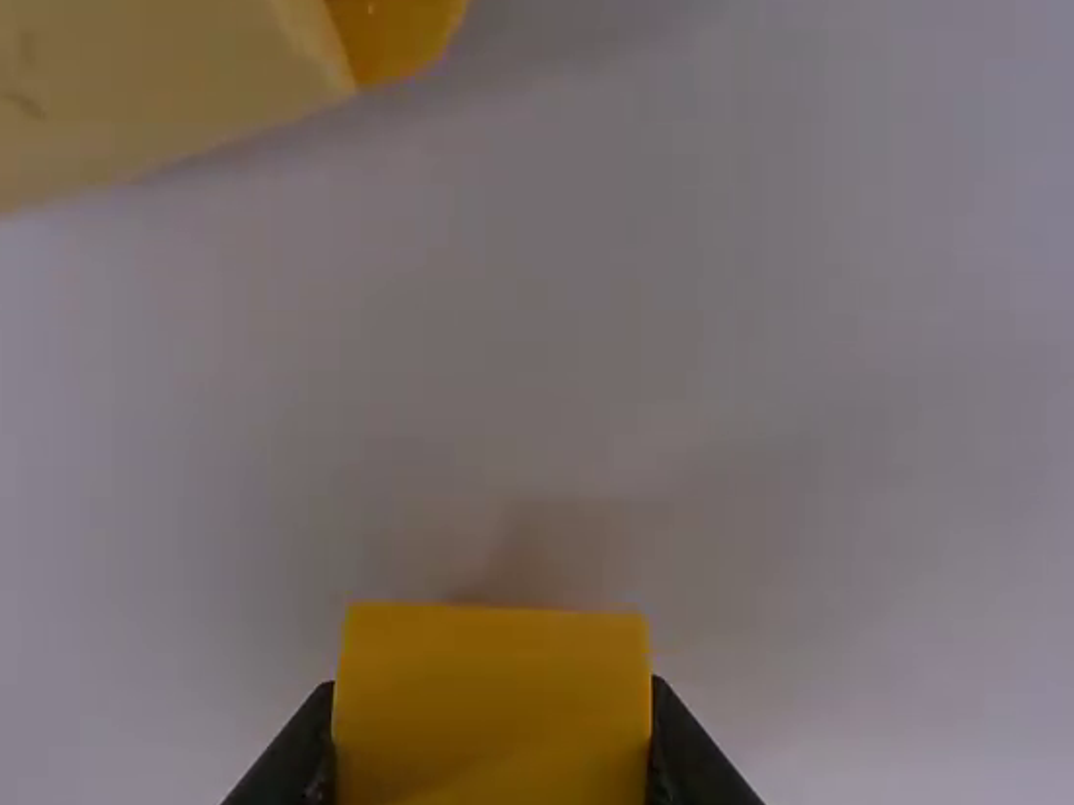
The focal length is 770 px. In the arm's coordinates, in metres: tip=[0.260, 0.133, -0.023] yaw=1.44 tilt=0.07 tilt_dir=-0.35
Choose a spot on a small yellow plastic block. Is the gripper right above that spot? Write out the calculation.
Small yellow plastic block: at (494, 718)
Spot straight below the gripper: (493, 724)
Offset right in the image ≈ 0.000 m
Offset up in the image ≈ 0.015 m
Image right, in the arm's axes = (cos(yaw), sin(yaw)) = (cos(1.44), sin(1.44)) = (0.130, 0.991)
Image up, in the arm's axes = (-sin(yaw), cos(yaw)) = (-0.991, 0.130)
Move = offset right * image right + offset up * image up = 0.000 * (0.130, 0.991) + 0.015 * (-0.991, 0.130) = (-0.015, 0.002) m
New position = tip + move = (0.260, 0.133) + (-0.015, 0.002) = (0.245, 0.135) m
Distance to move = sqrt((-0.015)^2 + 0.002^2) = 0.015 m
Lined up (within 0.02 m)? 0.015 < 0.02, so yes
